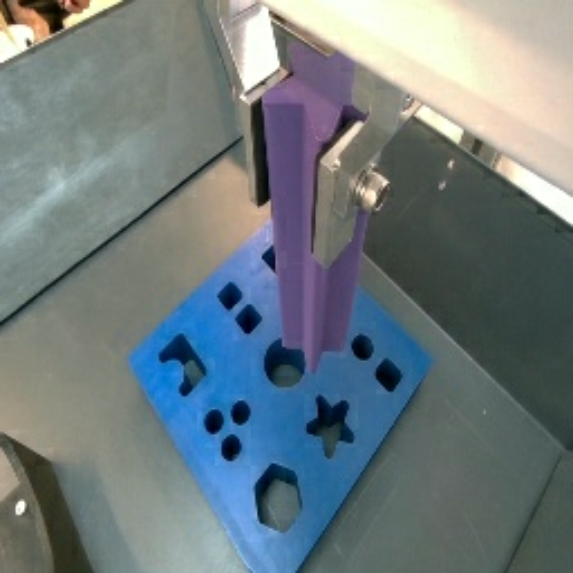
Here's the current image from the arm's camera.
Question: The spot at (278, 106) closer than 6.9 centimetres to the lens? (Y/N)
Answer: N

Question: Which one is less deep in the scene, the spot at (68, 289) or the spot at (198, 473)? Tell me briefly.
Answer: The spot at (198, 473), it seems.

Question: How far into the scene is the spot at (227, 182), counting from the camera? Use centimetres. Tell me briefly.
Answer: 54.9 centimetres from the camera.

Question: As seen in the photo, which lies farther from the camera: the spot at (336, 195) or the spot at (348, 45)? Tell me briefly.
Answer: The spot at (336, 195) lies farther out.

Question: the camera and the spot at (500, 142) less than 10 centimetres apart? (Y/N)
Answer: Y

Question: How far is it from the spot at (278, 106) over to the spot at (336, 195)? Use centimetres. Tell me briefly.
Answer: Close to 3.3 centimetres.

